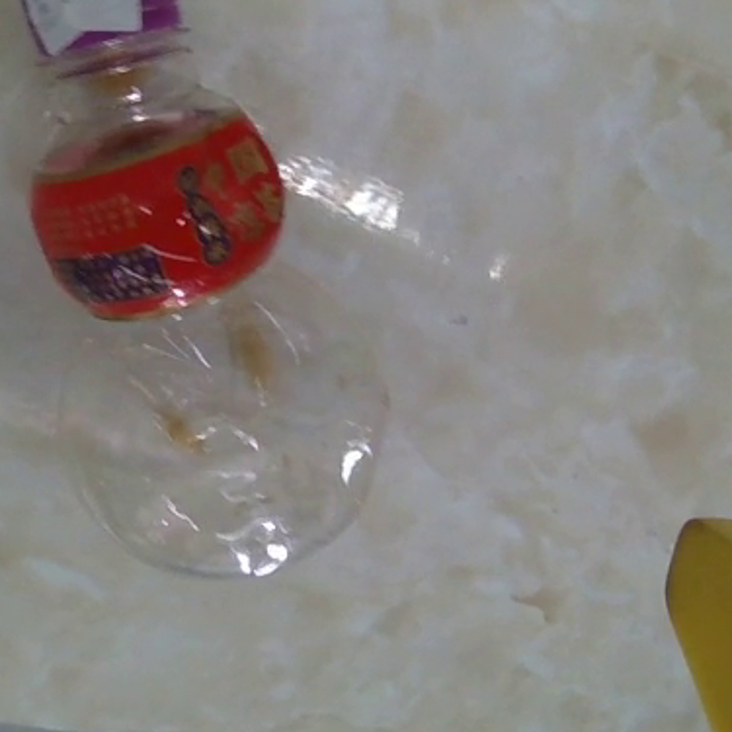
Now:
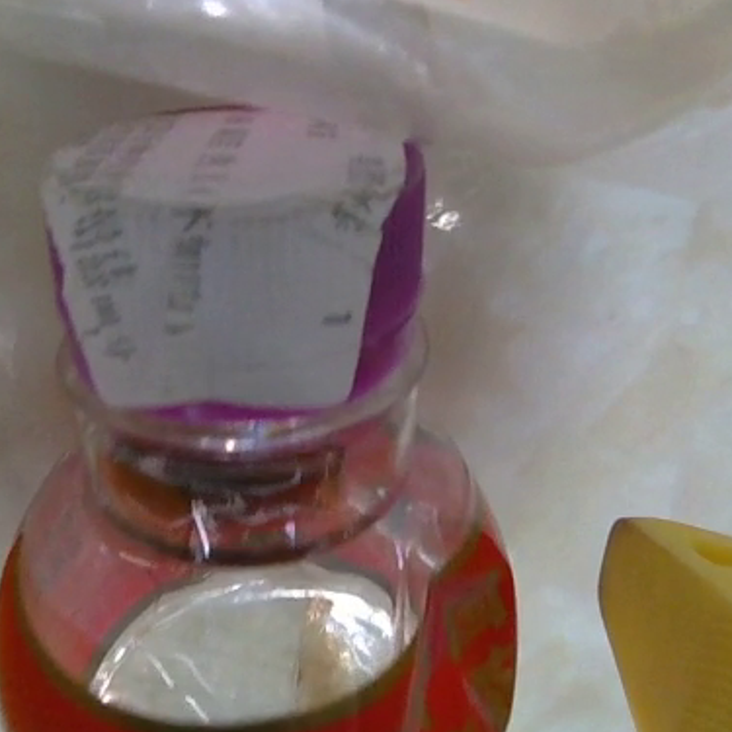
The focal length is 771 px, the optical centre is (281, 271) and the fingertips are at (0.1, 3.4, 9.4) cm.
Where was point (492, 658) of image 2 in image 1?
[265, 188]
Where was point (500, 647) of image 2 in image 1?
[269, 183]
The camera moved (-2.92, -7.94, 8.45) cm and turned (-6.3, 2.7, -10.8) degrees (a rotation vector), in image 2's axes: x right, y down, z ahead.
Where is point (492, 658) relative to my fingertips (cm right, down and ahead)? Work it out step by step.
Match in image 1: (265, 188)
Lens distortion: small
With the camera's turn undone = (265, 188) rotated by (6.3, -2.7, 10.8) degrees = (252, 96)
Shift in y = 96 - 658 = -562 px
Pixels from centre = 96 - 271 = -175 px
Depth = (focal length * move down - pixels from centre * move ahead) / shift = (771 * (-7.94) - (-175) * 8.45) / (-562) = (-6121.74 - (-1478.75)) / (-562) = -4642.99 / (-562) = 8.3 cm
Right of the camera = (x - centre x) * depth / focal length = (492 - 281) * 8.3 / 771 = 2.3 cm
Down from the camera = (y - centre y) * depth / focal length = (658 - 271) * 8.3 / 771 = 4.2 cm
Offset = (right, down, depth) - fingertips = (2.3, 4.2, 8.3) - (0.1, 3.4, 9.4) = (2.2, 0.8, -1.1) cm
Between the fingers? maybe
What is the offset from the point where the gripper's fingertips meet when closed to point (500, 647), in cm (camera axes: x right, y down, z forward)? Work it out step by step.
Match in image 1: (269, 183)
Lens distortion: small
With the camera's turn undone = (269, 183) rotated by (6.3, -2.7, 10.8) degrees = (257, 92)
Shift in y = 92 - 647 = -555 px
Pixels from centre = 92 - 271 = -179 px
Depth = (focal length * move down - pixels from centre * move ahead) / shift = (771 * (-7.94) - (-179) * 8.45) / (-555) = (-6121.74 - (-1512.55)) / (-555) = -4609.19 / (-555) = 8.3 cm
Right of the camera = (x - centre x) * depth / focal length = (500 - 281) * 8.3 / 771 = 2.4 cm
Down from the camera = (y - centre y) * depth / focal length = (647 - 271) * 8.3 / 771 = 4.0 cm
Offset = (right, down, depth) - fingertips = (2.4, 4.0, 8.3) - (0.1, 3.4, 9.4) = (2.3, 0.6, -1.1) cm
Between the fingers? maybe
